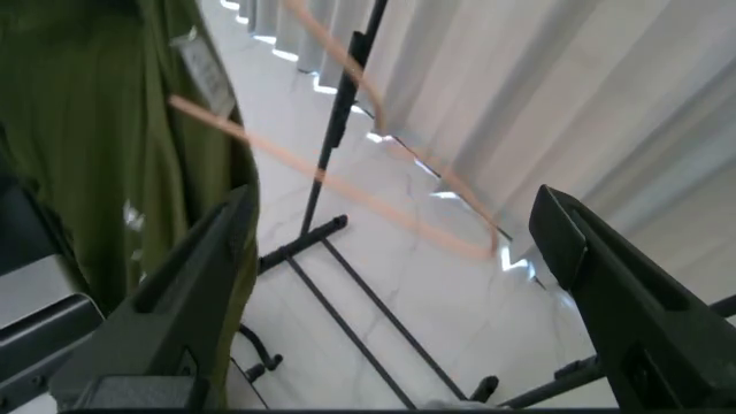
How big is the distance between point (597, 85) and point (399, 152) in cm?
83.3

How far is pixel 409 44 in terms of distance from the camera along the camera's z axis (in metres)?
1.44

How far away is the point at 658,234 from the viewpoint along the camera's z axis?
3.601 feet

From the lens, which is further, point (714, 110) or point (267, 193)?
point (267, 193)

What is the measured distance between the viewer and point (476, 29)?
1256 mm

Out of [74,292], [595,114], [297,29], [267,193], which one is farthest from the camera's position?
[297,29]

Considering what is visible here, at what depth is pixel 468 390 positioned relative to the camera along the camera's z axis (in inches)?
44.19

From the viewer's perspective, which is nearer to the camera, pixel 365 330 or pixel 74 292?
pixel 74 292

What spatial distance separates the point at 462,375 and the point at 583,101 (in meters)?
0.92

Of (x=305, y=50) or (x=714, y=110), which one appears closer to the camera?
(x=714, y=110)

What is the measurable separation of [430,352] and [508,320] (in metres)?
0.35

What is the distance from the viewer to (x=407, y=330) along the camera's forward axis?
1179mm

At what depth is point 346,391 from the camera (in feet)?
3.35

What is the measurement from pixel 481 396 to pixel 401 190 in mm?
813

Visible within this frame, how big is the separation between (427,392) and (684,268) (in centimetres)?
86.0

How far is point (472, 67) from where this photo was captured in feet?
4.36

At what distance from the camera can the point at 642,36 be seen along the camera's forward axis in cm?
94.7

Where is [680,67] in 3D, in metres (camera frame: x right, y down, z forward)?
(0.794, -0.353, 0.918)

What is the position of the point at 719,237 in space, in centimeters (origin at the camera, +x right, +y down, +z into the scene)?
(97.9, 8.3, 100.7)

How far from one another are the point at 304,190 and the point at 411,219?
1.427 feet

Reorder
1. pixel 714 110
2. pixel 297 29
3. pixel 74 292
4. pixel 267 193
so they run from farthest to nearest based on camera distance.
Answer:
1. pixel 297 29
2. pixel 267 193
3. pixel 714 110
4. pixel 74 292

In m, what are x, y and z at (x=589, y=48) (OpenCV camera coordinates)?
(0.642, -0.453, 1.046)

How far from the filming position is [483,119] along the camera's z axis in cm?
134.2
